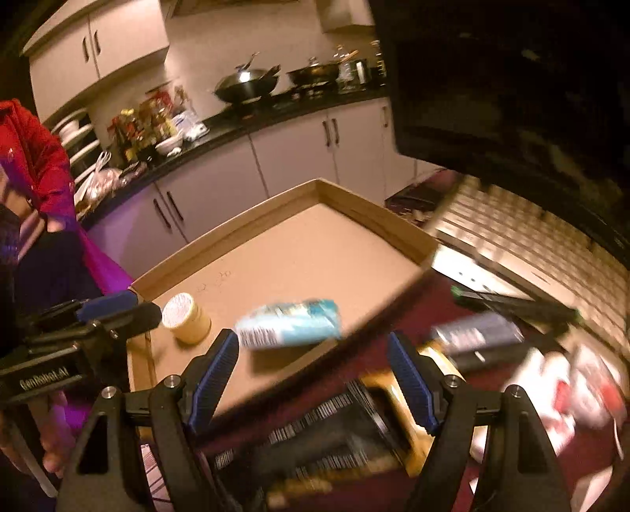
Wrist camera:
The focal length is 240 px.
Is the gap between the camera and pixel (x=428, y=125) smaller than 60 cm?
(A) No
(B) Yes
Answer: B
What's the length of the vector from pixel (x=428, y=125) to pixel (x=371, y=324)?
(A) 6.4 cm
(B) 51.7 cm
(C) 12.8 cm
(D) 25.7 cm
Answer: D
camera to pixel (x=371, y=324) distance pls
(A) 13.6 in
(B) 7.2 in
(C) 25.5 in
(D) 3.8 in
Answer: B
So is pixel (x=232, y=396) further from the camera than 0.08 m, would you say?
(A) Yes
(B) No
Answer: A
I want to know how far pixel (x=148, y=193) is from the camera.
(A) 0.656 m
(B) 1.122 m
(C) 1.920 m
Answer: A
